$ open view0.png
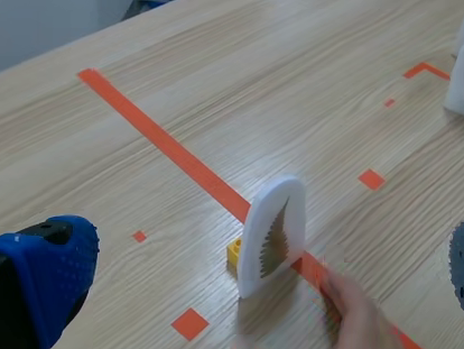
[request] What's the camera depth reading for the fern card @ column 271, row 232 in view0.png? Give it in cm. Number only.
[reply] 29.2
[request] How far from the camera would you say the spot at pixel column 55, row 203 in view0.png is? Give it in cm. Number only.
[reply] 39.0
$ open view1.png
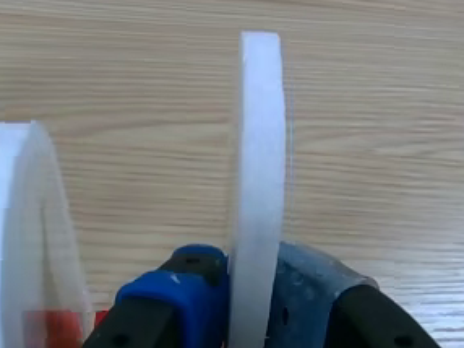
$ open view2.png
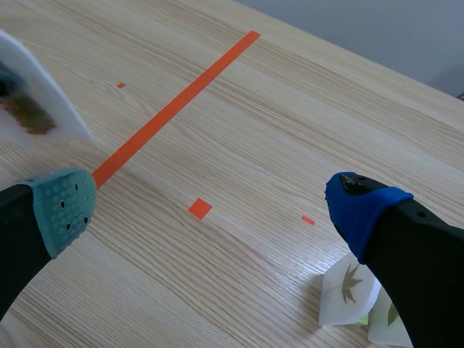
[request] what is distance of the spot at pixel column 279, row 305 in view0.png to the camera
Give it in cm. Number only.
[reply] 32.4
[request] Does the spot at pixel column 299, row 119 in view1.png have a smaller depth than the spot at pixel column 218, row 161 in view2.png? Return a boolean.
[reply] true
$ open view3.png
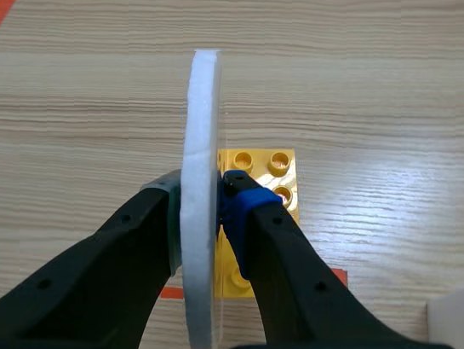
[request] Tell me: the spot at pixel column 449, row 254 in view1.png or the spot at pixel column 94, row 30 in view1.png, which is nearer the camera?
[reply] spot at pixel column 449, row 254 in view1.png
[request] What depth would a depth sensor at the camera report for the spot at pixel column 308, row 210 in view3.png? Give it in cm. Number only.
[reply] 21.1
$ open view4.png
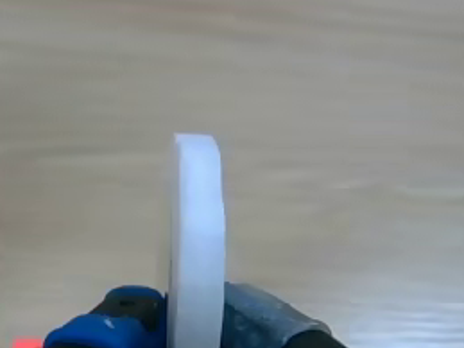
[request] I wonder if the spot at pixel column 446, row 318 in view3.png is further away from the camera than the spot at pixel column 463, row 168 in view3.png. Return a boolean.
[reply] false
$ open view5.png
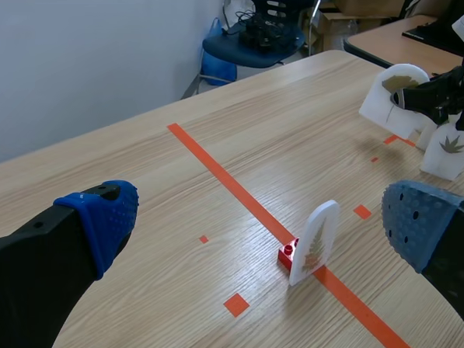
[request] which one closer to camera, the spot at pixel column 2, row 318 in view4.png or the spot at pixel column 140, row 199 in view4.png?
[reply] spot at pixel column 2, row 318 in view4.png
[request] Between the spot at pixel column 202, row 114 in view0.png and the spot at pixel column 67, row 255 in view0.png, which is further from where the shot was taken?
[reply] spot at pixel column 202, row 114 in view0.png
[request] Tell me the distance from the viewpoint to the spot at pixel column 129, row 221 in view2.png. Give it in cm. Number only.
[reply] 29.5
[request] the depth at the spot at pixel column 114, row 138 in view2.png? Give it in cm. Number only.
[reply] 34.6
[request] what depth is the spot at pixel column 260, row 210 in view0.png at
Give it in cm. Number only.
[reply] 26.8
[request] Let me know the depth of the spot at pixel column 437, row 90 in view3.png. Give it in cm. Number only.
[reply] 24.7
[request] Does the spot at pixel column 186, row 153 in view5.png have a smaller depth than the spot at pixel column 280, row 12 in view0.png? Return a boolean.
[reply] true
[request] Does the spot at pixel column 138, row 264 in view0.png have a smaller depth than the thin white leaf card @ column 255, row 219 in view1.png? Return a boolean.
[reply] false
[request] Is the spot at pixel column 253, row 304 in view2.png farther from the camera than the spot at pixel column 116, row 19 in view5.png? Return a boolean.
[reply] false
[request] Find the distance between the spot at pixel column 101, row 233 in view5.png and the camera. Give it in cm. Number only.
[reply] 9.3
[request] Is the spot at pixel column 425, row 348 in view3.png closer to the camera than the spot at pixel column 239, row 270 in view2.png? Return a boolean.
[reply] true
